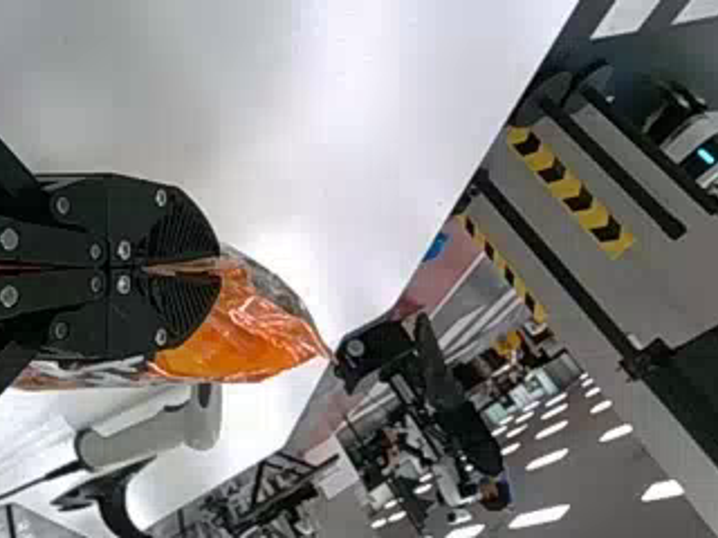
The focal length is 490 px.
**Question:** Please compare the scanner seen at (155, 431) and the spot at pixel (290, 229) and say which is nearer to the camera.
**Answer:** It's the spot at pixel (290, 229).

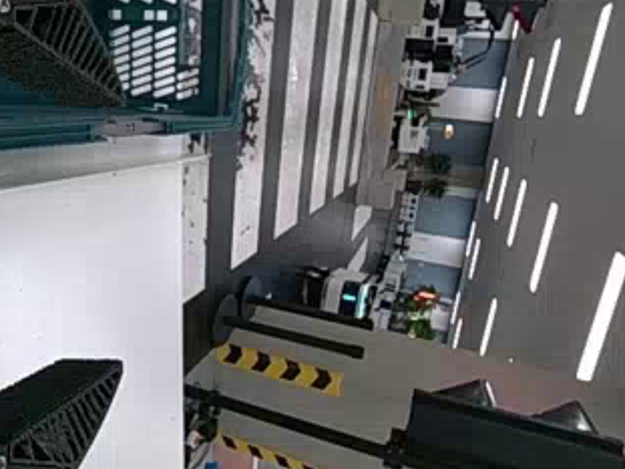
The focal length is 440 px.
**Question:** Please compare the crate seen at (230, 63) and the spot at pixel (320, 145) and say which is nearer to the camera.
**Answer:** It's the crate seen at (230, 63).

